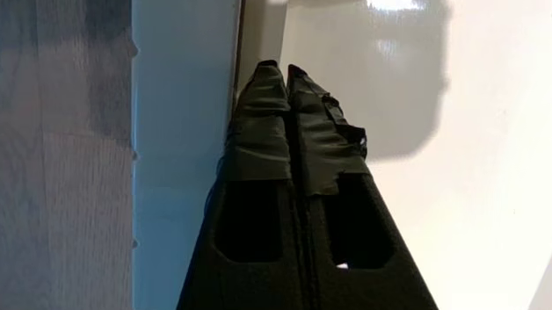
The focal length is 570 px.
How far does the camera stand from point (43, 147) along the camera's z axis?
577 mm

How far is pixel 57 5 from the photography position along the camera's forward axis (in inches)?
19.86

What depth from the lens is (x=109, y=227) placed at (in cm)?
63.7

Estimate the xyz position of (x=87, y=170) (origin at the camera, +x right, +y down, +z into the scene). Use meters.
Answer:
(-0.205, 0.017, 0.596)

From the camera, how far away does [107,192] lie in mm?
613

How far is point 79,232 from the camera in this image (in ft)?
2.091

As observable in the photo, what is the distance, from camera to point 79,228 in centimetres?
63.5

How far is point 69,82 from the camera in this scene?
544 mm

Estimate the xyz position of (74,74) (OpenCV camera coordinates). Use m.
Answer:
(-0.200, -0.080, 0.540)

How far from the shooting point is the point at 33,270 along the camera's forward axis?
2.164 feet

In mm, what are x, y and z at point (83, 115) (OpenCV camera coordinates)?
(-199, -41, 563)

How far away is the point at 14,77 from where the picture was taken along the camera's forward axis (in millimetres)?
535
